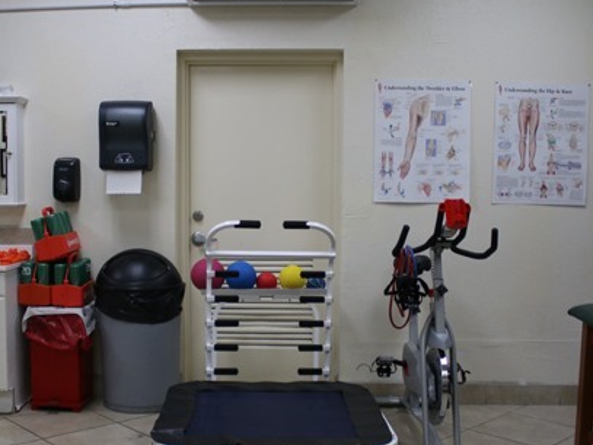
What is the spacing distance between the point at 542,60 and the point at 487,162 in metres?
0.72

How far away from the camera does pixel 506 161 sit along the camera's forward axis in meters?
4.44

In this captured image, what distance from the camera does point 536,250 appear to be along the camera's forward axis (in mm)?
4472

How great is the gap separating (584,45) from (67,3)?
325 cm

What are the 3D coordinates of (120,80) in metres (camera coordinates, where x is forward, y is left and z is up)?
(4.38, 1.11, 0.89)

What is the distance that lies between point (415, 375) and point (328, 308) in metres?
0.59

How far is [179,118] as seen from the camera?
14.7 feet

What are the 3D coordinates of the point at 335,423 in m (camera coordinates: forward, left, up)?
(3.22, -0.18, -0.94)

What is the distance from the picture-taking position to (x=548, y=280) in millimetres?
4484

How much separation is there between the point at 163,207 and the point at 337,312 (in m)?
1.31

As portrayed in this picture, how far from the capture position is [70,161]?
4.28 meters

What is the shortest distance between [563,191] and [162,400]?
9.18 ft

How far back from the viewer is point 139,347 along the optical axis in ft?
13.3

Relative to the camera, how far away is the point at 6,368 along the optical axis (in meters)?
3.95

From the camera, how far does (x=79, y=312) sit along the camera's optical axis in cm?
404

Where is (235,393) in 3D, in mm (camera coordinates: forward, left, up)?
(3621, 323, -898)

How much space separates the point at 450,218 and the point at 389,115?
1.27m

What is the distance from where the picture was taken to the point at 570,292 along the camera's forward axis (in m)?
4.50
